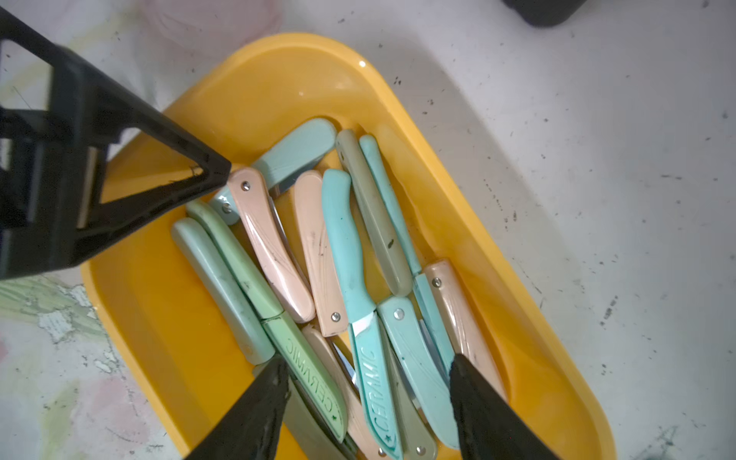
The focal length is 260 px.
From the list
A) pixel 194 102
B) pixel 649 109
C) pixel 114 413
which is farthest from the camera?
pixel 114 413

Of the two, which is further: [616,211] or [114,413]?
[114,413]

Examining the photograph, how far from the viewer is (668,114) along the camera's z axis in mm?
157

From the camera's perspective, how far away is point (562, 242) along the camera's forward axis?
0.539ft

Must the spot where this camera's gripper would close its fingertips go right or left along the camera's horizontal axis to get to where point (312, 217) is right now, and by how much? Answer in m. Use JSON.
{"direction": "left", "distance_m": 0.033}

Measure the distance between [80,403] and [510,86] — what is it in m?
0.374

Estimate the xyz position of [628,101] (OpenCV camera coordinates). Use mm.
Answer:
(163, -72, 159)

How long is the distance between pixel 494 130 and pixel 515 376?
14.7 centimetres

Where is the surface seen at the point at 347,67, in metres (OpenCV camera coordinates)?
(-0.007, -0.063, 0.111)

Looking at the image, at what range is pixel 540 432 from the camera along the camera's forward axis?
0.140 m

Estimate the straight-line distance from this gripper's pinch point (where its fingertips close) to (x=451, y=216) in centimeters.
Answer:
7.0

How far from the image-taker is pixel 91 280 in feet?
0.389

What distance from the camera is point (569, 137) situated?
0.162 m

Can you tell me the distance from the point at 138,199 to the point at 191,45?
0.130 meters

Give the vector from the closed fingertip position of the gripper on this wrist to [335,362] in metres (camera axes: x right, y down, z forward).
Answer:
(-0.019, 0.031, 0.070)

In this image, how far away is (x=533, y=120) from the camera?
16.4 centimetres

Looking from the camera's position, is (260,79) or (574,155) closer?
(260,79)

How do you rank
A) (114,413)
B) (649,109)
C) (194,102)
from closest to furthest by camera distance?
(194,102) → (649,109) → (114,413)

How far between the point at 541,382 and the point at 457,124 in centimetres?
14.8

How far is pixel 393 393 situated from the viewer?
0.524 ft

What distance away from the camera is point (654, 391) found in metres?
0.162

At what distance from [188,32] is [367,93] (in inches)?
6.21

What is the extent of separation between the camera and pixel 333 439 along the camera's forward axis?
6.44 inches

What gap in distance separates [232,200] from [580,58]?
0.771ft

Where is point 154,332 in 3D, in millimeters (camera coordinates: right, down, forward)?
(-106, 50, 130)

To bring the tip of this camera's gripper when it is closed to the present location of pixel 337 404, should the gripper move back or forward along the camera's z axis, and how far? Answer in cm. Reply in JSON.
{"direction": "forward", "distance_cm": 6.0}

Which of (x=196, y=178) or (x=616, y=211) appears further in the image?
(x=616, y=211)
